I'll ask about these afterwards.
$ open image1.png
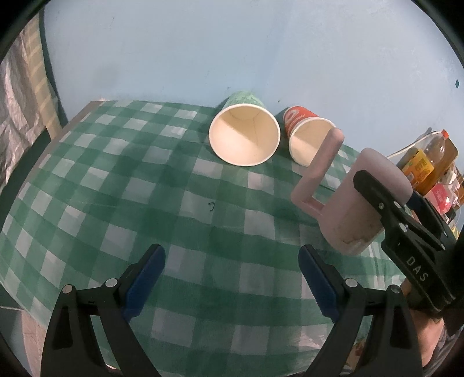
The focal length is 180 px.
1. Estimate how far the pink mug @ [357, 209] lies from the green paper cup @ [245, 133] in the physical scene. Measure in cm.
20 cm
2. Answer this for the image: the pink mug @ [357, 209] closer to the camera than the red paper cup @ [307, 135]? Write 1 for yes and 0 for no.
1
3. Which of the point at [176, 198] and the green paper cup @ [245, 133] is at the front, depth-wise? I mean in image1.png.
the point at [176, 198]
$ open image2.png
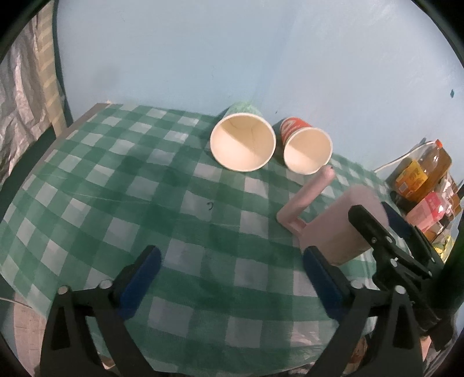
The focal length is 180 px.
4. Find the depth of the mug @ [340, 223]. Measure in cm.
15 cm
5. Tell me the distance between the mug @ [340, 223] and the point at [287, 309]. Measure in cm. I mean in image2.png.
10 cm
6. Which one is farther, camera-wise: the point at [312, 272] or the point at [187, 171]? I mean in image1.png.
the point at [187, 171]
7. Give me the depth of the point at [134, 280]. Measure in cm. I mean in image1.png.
7 cm
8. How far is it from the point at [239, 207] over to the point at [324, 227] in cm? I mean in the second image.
10 cm
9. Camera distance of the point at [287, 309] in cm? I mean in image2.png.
15 cm
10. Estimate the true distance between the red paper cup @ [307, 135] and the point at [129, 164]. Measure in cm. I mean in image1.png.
27 cm
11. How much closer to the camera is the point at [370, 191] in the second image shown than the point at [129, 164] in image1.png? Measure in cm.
5 cm
